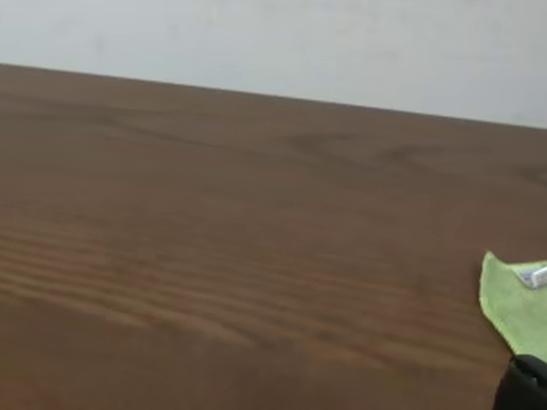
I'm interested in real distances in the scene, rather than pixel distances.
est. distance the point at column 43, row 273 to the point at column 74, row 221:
58 millimetres
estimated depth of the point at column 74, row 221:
410 millimetres
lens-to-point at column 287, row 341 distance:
333 millimetres
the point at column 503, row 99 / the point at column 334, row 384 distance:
443 millimetres
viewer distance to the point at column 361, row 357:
329 millimetres
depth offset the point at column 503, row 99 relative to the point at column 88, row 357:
332 millimetres
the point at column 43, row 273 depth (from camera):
361 millimetres
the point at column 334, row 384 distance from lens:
311 millimetres
